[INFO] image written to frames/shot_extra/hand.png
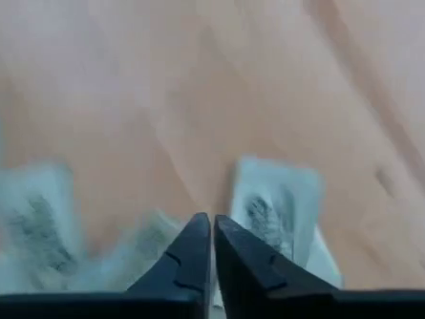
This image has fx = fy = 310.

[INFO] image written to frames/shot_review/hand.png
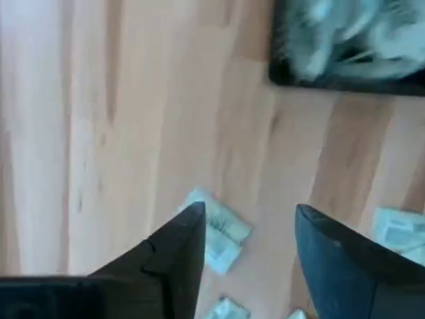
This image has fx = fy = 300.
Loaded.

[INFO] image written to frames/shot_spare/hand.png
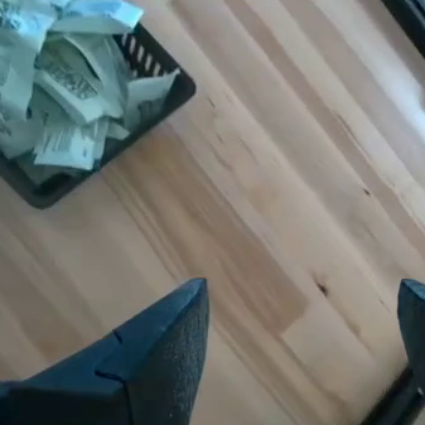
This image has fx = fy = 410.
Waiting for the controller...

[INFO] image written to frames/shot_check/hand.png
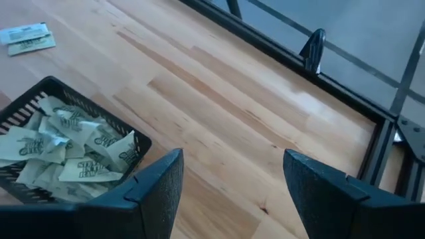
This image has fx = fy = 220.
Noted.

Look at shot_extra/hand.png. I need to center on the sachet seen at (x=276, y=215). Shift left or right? Right
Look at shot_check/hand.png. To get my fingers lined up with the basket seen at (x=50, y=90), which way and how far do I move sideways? 21.4 centimetres to the left
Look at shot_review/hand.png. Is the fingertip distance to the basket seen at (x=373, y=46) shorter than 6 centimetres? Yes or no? No
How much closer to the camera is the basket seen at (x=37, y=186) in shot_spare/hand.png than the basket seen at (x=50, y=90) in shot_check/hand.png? 4.6 centimetres
